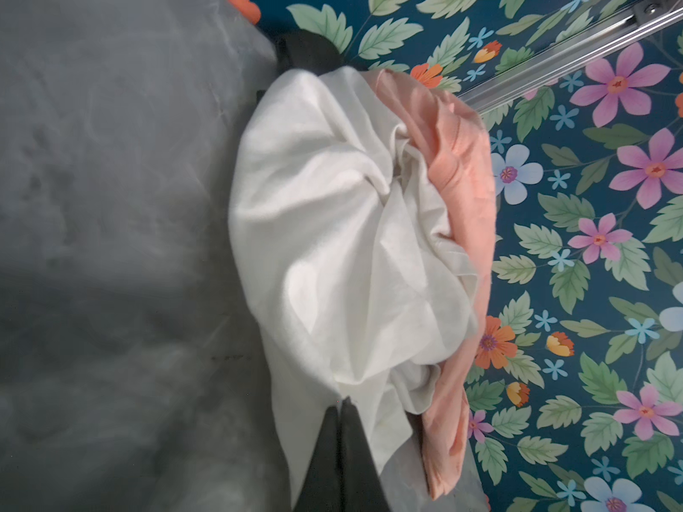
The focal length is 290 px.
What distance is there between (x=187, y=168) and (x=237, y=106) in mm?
58

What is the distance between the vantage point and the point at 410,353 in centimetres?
15.0

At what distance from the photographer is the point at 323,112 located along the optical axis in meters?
0.184

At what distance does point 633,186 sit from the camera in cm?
40.0

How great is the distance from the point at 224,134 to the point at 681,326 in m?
0.599

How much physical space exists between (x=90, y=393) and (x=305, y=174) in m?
0.112

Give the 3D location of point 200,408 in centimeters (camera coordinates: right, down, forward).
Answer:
(-5.0, 5.1, 10.2)

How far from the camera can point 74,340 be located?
78mm

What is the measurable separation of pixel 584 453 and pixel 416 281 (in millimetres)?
518

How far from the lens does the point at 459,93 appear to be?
1.513 ft

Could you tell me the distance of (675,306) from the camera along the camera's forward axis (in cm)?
38.8

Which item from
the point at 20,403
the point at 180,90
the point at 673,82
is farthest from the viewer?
the point at 673,82

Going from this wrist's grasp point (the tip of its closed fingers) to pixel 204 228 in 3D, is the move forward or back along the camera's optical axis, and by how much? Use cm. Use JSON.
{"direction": "forward", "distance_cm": 2.9}

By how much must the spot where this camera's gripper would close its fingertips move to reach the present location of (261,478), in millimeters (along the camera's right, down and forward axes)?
(-32, 32, 21)

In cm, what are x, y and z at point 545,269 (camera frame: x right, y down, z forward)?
(32.6, 2.0, 45.3)

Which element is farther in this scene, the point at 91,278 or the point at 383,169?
the point at 383,169

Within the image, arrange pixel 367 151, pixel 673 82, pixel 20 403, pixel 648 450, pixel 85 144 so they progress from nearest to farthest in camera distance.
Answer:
pixel 20 403 < pixel 85 144 < pixel 367 151 < pixel 673 82 < pixel 648 450

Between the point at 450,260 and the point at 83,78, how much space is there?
195mm

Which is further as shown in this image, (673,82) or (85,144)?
(673,82)

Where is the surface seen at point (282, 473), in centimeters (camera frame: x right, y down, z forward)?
(-2.5, 8.9, 12.4)

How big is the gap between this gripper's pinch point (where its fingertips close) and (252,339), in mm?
56

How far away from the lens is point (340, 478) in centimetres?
6.3

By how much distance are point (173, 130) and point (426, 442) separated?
0.974ft

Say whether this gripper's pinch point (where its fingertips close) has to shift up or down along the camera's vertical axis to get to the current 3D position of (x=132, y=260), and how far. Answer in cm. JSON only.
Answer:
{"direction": "up", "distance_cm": 5.0}

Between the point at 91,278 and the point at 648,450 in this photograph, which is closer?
the point at 91,278

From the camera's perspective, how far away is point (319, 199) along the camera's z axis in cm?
15.3

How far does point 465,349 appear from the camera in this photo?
0.752ft
